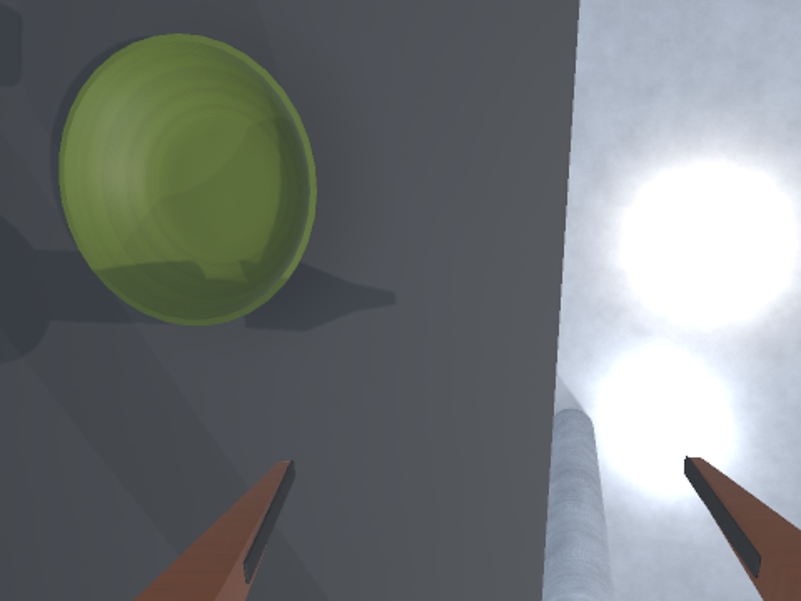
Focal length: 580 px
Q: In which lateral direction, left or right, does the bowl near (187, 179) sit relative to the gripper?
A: left
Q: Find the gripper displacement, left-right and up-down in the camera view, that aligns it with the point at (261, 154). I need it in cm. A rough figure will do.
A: left 10 centimeters / up 7 centimeters
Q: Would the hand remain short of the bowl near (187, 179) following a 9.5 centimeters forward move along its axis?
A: yes
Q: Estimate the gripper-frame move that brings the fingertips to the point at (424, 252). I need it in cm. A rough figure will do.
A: left 2 centimeters / up 2 centimeters / forward 15 centimeters
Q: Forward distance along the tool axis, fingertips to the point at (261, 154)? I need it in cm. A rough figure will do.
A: about 17 centimeters
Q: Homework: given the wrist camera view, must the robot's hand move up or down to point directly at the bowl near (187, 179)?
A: up
